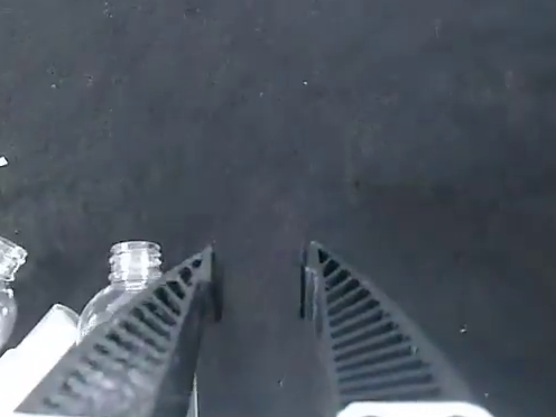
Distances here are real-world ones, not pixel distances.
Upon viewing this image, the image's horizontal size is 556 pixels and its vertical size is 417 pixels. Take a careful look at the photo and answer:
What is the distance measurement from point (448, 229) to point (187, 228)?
10.6 centimetres

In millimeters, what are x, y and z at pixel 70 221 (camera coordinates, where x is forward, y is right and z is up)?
(221, -92, -6)

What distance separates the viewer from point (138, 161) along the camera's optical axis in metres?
0.23

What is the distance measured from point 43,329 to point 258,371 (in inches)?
3.36

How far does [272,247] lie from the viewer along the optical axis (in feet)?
0.69

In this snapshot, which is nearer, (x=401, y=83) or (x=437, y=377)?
(x=437, y=377)

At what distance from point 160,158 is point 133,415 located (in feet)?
0.51

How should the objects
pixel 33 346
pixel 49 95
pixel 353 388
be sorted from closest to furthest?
1. pixel 353 388
2. pixel 33 346
3. pixel 49 95

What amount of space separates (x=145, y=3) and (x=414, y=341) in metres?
0.22

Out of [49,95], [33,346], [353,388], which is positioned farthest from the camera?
[49,95]

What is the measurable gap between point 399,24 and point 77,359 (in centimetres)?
19.8

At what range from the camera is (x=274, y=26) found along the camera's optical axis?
9.32 inches

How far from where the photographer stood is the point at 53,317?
197mm

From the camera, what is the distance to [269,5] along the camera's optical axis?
0.24m

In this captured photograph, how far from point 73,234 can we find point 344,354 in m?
0.16

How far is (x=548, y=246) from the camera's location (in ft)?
0.65

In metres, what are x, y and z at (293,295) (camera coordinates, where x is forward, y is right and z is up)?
(0.204, 0.006, -0.034)

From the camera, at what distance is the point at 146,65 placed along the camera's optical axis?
0.784 ft

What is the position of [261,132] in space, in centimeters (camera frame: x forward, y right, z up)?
(22.3, -0.7, 3.3)

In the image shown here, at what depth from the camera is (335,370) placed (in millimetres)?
94

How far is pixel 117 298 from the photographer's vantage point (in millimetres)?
180

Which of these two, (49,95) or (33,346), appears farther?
(49,95)

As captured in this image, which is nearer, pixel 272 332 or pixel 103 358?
pixel 103 358
